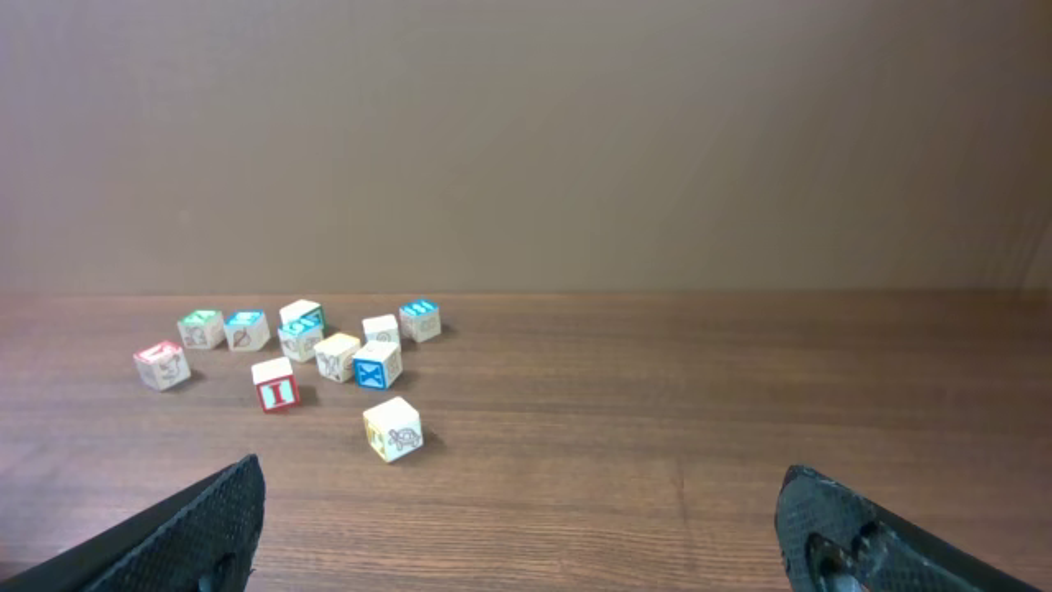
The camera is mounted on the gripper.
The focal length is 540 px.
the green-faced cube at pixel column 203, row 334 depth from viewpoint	0.533 meters
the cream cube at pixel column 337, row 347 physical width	0.036 meters
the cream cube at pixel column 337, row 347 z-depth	0.472 meters
